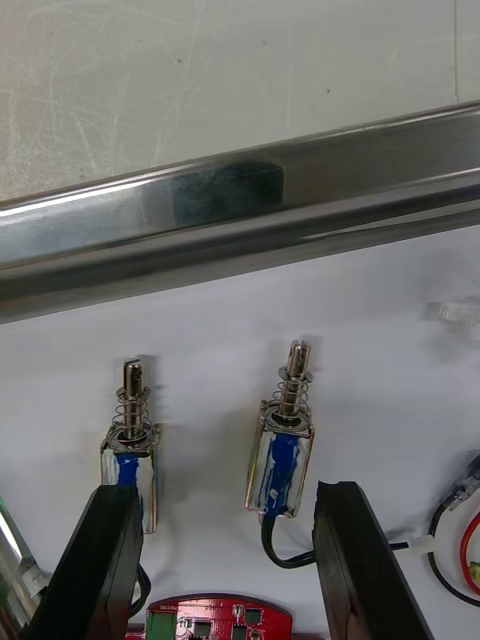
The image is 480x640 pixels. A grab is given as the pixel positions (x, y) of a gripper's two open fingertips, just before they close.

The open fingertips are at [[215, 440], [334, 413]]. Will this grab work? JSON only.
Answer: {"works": true}

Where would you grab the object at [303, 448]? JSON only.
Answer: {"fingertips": [[208, 475], [341, 463]]}

